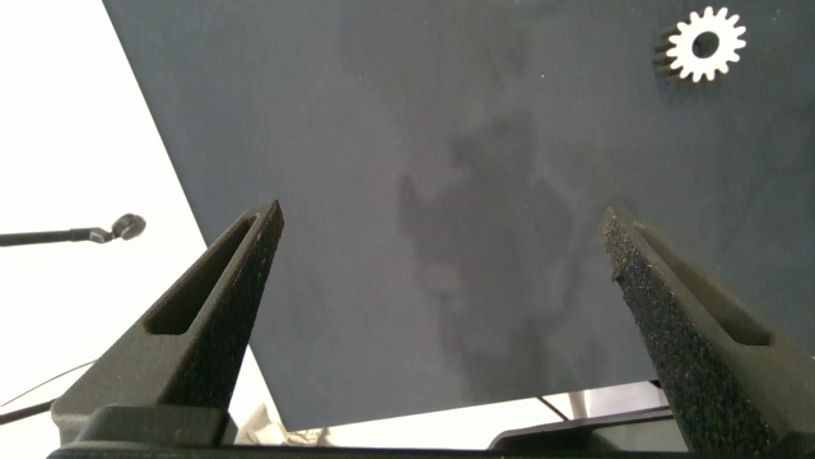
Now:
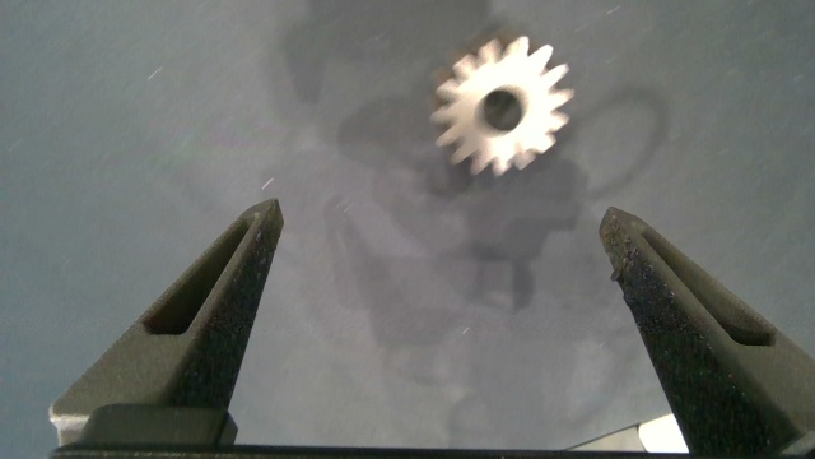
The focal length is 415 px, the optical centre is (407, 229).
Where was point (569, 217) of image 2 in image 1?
[717, 147]
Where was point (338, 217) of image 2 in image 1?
[572, 108]
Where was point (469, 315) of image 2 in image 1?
[628, 207]
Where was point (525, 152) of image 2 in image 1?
[714, 70]
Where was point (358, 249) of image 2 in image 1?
[575, 134]
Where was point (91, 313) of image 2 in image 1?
[396, 134]
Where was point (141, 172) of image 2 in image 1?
[479, 52]
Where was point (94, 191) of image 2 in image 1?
[447, 57]
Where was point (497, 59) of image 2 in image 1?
[710, 16]
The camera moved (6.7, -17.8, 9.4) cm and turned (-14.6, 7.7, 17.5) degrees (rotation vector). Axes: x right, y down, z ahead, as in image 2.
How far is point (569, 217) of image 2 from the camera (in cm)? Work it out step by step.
Same point in image 1: (717, 147)
Lens distortion: small
Without the rotation = (717, 147) rotated by (14.6, -7.7, -17.5) degrees = (612, -45)
Disparity in y = -45 − 217 = -262 px
Pixels from centre = -45 − 229 = -274 px
Depth = (focal length × move down − pixels from centre × move ahead) / disparity = (415 × (-17.8) − (-274) × 9.4) / (-262) = (-7387 − (-2575.6)) / (-262) = -4811.4 / (-262) = 18.4 cm
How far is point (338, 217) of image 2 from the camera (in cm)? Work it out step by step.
Same point in image 1: (572, 108)
Lens distortion: small
Without the rotation = (572, 108) rotated by (14.6, -7.7, -17.5) degrees = (464, -52)
Disparity in y = -52 − 217 = -269 px
Pixels from centre = -52 − 229 = -281 px
Depth = (focal length × move down − pixels from centre × move ahead) / disparity = (415 × (-17.8) − (-281) × 9.4) / (-269) = (-7387 − (-2641.4)) / (-269) = -4745.6 / (-269) = 17.6 cm
